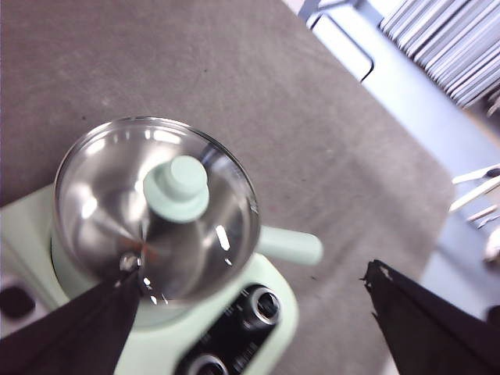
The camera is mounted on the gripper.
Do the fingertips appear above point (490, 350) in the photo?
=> yes
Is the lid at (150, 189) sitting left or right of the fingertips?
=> left
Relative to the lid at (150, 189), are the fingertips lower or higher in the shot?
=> lower
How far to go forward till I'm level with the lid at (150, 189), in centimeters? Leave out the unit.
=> 13.1
